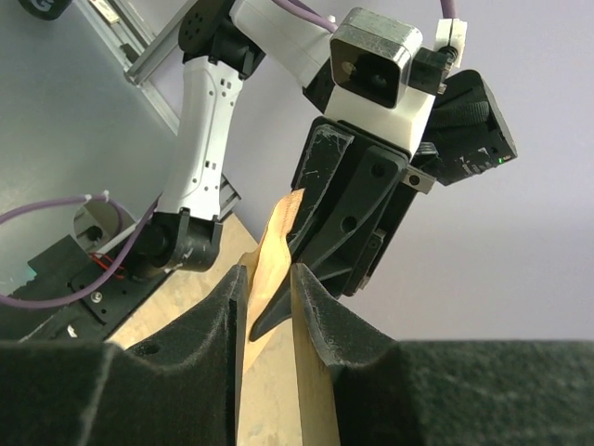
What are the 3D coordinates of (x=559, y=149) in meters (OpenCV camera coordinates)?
(0.380, -0.107, 0.606)

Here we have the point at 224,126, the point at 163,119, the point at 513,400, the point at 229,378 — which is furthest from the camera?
the point at 163,119

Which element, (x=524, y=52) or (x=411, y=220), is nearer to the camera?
(x=524, y=52)

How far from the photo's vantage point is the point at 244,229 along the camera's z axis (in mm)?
795

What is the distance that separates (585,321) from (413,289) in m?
0.28

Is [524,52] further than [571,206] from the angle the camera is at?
No

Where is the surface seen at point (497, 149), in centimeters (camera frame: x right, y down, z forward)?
(13.1, -4.8, 27.3)

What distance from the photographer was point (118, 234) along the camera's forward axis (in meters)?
0.55

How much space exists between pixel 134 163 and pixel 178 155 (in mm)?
191

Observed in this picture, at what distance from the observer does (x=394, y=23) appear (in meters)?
0.20

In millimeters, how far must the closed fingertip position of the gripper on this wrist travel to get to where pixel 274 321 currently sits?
75

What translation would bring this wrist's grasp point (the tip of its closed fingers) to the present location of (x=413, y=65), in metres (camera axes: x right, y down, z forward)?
(0.070, -0.098, 0.061)

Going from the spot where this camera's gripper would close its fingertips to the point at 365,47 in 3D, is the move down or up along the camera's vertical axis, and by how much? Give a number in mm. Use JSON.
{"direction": "up", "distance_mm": 104}

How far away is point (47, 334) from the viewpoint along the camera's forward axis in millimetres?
431

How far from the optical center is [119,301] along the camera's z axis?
0.51 meters

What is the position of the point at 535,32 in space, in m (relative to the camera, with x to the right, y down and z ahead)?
(0.317, -0.252, 0.554)

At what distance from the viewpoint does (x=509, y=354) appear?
1.36 inches

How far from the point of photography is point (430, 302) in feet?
2.59

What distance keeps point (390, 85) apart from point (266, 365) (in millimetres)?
571

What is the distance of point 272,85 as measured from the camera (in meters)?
0.68

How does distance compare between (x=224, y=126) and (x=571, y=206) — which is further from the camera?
(x=571, y=206)

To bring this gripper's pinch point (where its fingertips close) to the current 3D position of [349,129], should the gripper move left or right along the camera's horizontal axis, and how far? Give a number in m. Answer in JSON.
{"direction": "right", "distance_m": 0.041}

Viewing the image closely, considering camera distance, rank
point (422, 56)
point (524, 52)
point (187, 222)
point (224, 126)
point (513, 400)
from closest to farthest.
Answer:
1. point (513, 400)
2. point (422, 56)
3. point (187, 222)
4. point (224, 126)
5. point (524, 52)

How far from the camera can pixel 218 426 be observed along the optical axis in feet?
0.26

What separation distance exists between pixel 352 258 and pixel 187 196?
276mm

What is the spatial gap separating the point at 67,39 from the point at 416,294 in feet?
2.50

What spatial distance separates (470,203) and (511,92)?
0.580 ft
